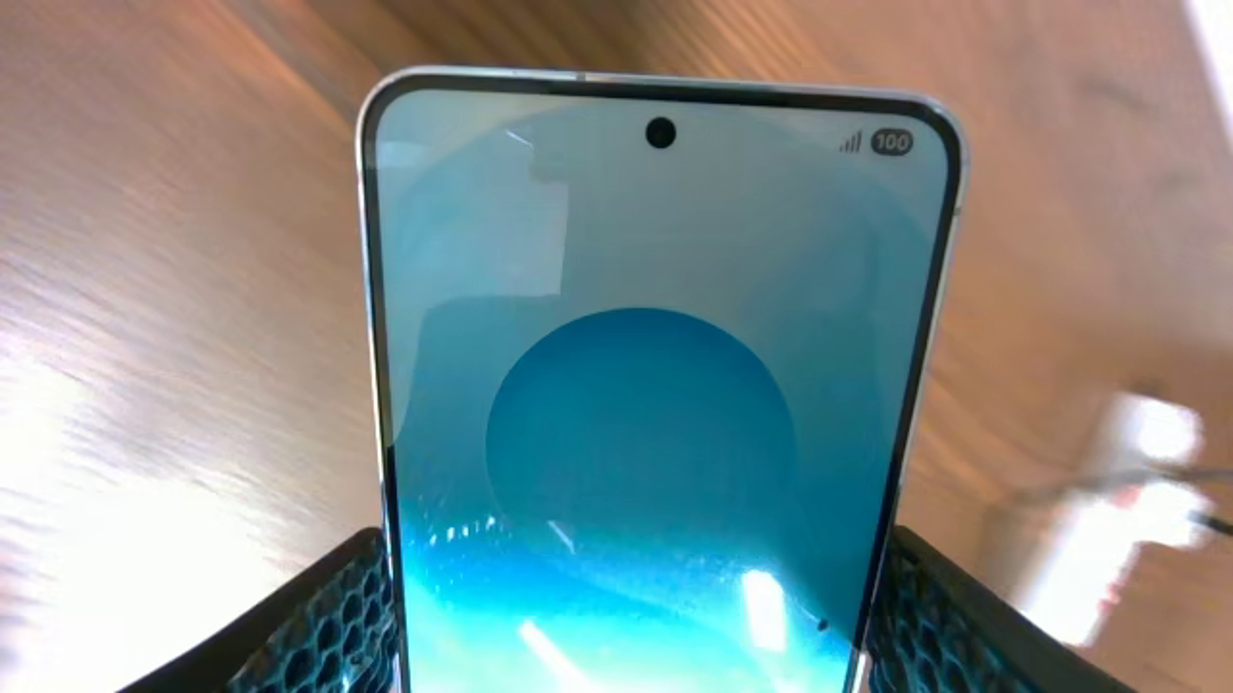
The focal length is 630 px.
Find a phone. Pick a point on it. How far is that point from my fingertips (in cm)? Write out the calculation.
Where the fingertips would meet: at (614, 568), depth ~ 9.5 cm
Phone: at (657, 243), depth ~ 7.3 cm
Forward = object depth - fingertip depth = 7.3 - 9.5 = -2.2 cm
Right of the fingertips ~ 0.5 cm
Down from the fingertips ~ -4.6 cm
Distance = sqrt(forward**2 + right**2 + down**2) = sqrt((-2.2)**2 + 0.5**2 + (-4.6)**2) = 5.1 cm
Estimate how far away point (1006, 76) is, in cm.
32.6
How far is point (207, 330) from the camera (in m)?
0.183
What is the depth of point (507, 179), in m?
0.071
